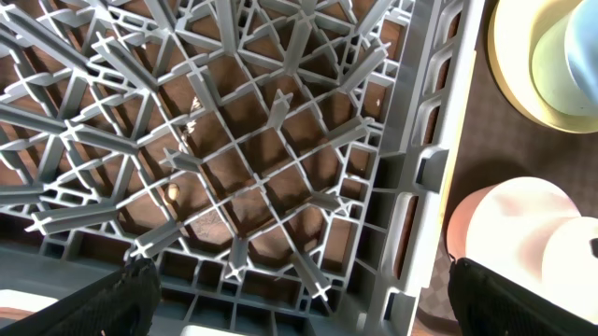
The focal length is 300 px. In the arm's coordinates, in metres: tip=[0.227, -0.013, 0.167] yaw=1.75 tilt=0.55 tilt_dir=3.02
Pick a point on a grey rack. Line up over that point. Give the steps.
Grey rack: pixel (279, 168)
Spot straight below the gripper: (264, 220)
Gap right in the image ≈ 0.012 m
Gap up in the image ≈ 0.046 m
Image right, in the arm's axes = (cos(yaw), sin(yaw)) = (cos(1.75), sin(1.75)) = (-0.178, 0.984)
Image up, in the arm's axes = (-sin(yaw), cos(yaw)) = (-0.984, -0.178)
Move = gap right · image right + gap up · image up = 0.012 · (-0.178, 0.984) + 0.046 · (-0.984, -0.178) = (-0.047, 0.004) m
Goal = tip + move = (0.227, -0.013) + (-0.047, 0.004) = (0.180, -0.009) m
Length of the move = √((-0.047)² + 0.004²) = 0.047 m
Lined up before the move (within 0.02 m)? 0.047 ≥ 0.02, so no
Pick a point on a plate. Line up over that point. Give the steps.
Plate: pixel (514, 76)
Spot straight below the gripper: (264, 220)
Gap right in the image ≈ 0.244 m
Gap up in the image ≈ 0.142 m
Image right, in the arm's axes = (cos(yaw), sin(yaw)) = (cos(1.75), sin(1.75)) = (-0.178, 0.984)
Image up, in the arm's axes = (-sin(yaw), cos(yaw)) = (-0.984, -0.178)
Move = gap right · image right + gap up · image up = 0.244 · (-0.178, 0.984) + 0.142 · (-0.984, -0.178) = (-0.183, 0.215) m
Goal = tip + move = (0.227, -0.013) + (-0.183, 0.215) = (0.044, 0.202) m
Length of the move = √((-0.183)² + 0.215²) = 0.282 m
Lined up before the move (within 0.02 m)? 0.282 ≥ 0.02, so no
